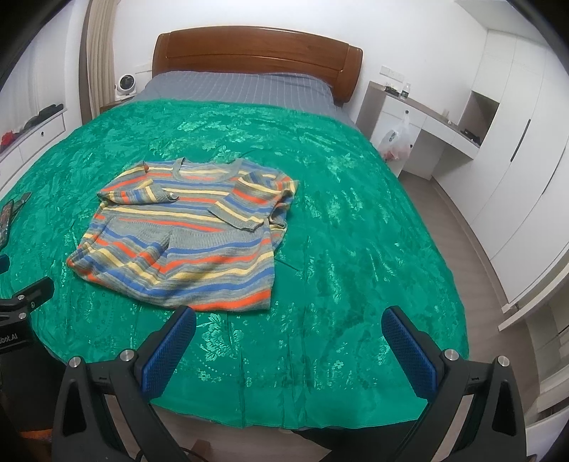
Prompt: Tell me the distance between the camera and the hem near (213,302). Give it in m. Roughly is fine.
Response: 0.26 m

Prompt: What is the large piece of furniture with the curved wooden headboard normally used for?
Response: It is normally used for sleeping.

Prompt: So how far is pixel (259,302) from the hem near (213,302) (m)? Roughly is fine.
Response: 0.06 m

Prompt: Quick one: pixel (221,253) nearer the lens than pixel (130,338)? Answer yes or no.
Response: no

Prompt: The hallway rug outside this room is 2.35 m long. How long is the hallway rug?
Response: 2.35 m

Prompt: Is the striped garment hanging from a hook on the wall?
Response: No, it is lying flat on the green sheet.

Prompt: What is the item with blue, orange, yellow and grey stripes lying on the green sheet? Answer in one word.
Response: Shirt

